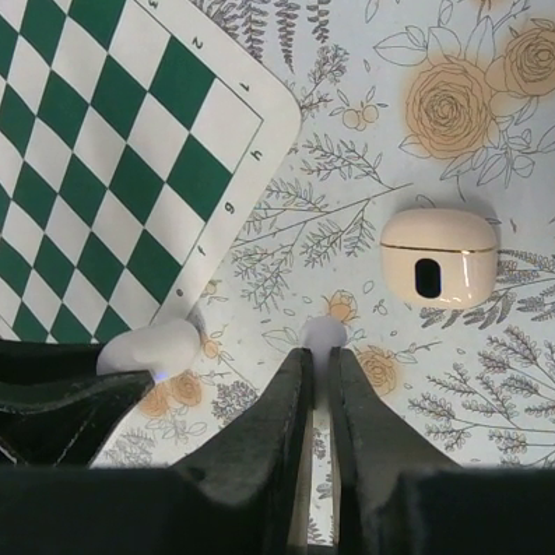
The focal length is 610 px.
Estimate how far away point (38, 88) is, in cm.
39.6
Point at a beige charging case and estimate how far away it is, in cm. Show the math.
Location: (439, 245)
Opposite edges: (382, 258), (496, 258)
Apparent size = 496 - 382 = 114 px
True size ~ 5.1 cm
Distance = focal length * true size / apparent size = 610 * 5.1 / 114 = 27.3 cm
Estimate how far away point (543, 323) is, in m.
0.274
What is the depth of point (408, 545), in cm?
3.2
